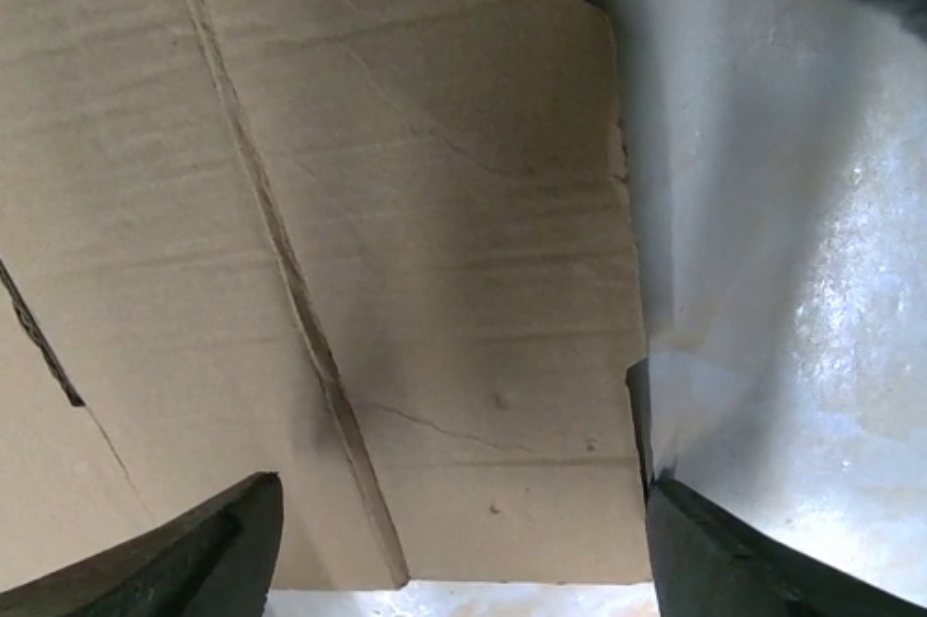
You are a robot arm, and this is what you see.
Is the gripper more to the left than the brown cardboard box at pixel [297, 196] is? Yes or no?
No.
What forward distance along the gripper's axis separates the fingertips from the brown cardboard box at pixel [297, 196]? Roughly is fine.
0.03 metres.
